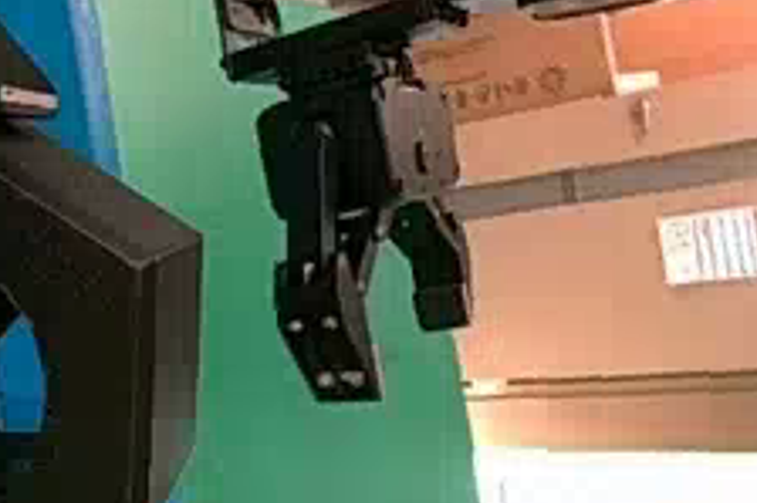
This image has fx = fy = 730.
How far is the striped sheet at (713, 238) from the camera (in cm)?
218.0
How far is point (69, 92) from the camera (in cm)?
36.2
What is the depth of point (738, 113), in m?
2.173
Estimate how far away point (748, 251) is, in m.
2.112
